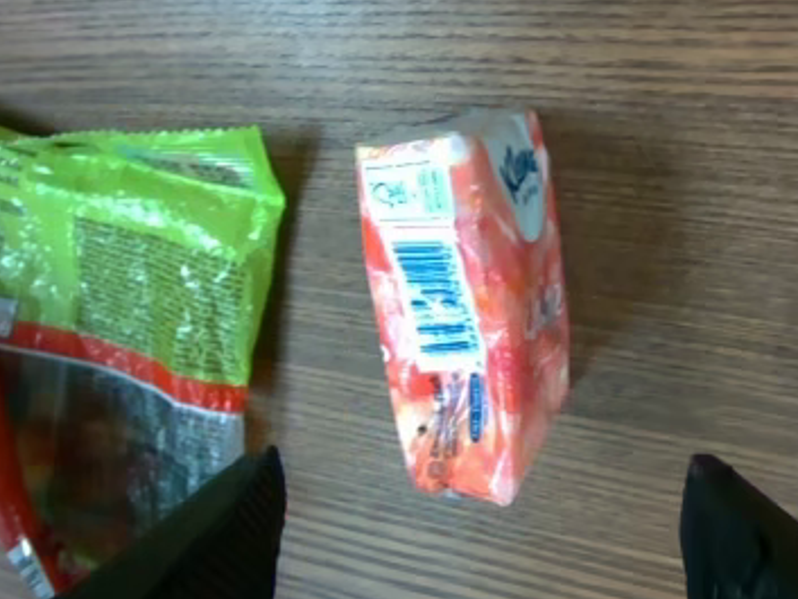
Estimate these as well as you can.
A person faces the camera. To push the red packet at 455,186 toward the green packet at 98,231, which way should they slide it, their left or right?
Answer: right
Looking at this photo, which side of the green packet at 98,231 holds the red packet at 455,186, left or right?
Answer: right
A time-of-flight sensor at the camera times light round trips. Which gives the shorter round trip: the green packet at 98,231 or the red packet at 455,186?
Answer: the red packet
